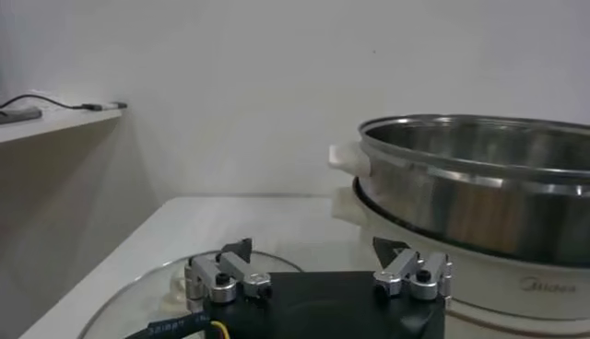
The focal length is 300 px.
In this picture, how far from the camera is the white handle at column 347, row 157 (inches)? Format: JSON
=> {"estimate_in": 13.1}
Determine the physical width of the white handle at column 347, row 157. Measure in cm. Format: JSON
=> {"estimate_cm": 4.4}
